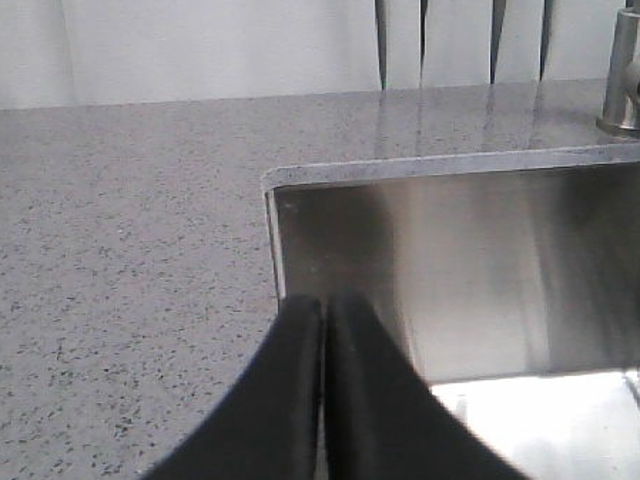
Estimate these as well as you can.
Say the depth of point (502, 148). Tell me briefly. Estimated at 51.8 centimeters.
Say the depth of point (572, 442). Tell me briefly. Estimated at 53.8 centimeters.
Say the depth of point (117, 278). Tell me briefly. Estimated at 37.0 centimeters.
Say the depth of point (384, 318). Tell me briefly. Estimated at 55.9 centimeters.
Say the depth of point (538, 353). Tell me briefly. Estimated at 59.1 centimeters.
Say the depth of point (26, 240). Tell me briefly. Estimated at 41.0 centimeters.
